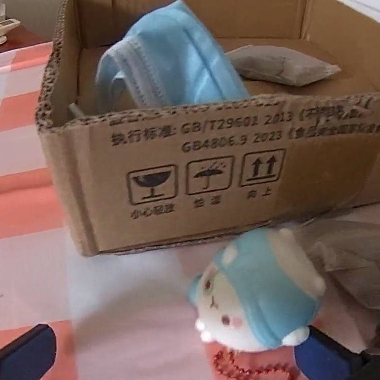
| nearer item, the small plush toy near (255, 295) vs the spot at pixel (183, 277) | small plush toy near (255, 295) |
| the blue face mask near (175, 58) range from camera (mm) | 168 |
| depth reading for the spot at pixel (359, 214) (mm) | 207 |
| farther target (the spot at pixel (53, 82), the spot at pixel (22, 267)) | spot at pixel (22, 267) |
| the spot at pixel (44, 252) range from camera (mm) | 183 |
| camera depth of the spot at pixel (268, 56) (mm) | 284 |
